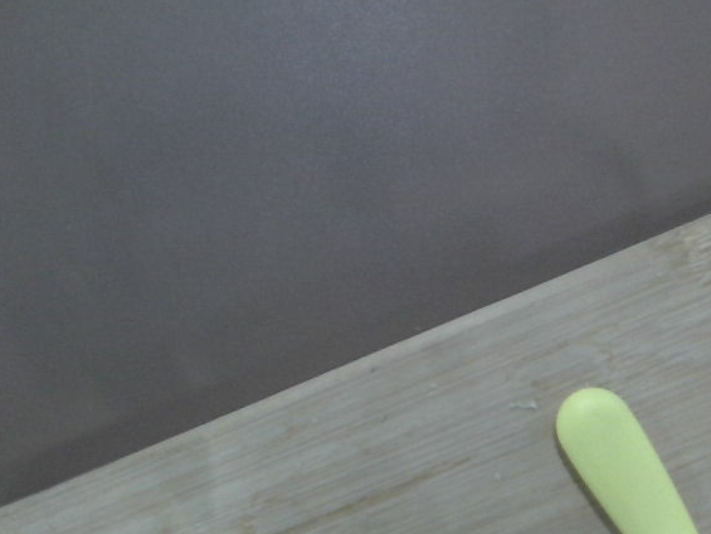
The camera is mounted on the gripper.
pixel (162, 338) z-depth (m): 0.199
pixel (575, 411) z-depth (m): 0.165
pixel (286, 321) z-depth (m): 0.197
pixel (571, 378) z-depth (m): 0.171
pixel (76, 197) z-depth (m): 0.206
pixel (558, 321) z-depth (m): 0.173
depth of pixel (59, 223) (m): 0.206
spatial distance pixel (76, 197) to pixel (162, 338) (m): 0.059
